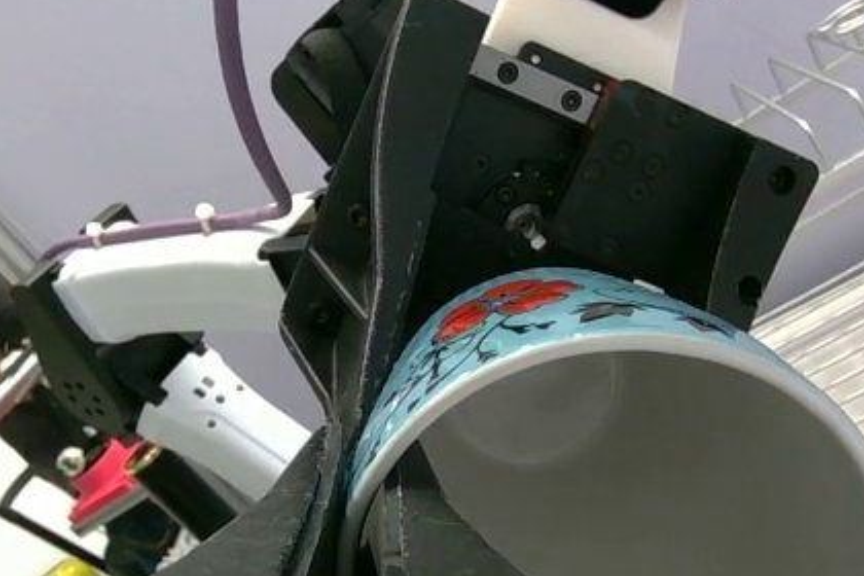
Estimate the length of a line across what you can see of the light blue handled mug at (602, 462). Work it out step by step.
Physical span: about 7.5 cm
Edges: (348, 492), (860, 432)
Apparent span = sqrt((860 - 348)^2 + (492 - 432)^2) = 516 px
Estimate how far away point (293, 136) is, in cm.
71.3
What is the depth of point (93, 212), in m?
0.758
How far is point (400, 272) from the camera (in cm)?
18.6
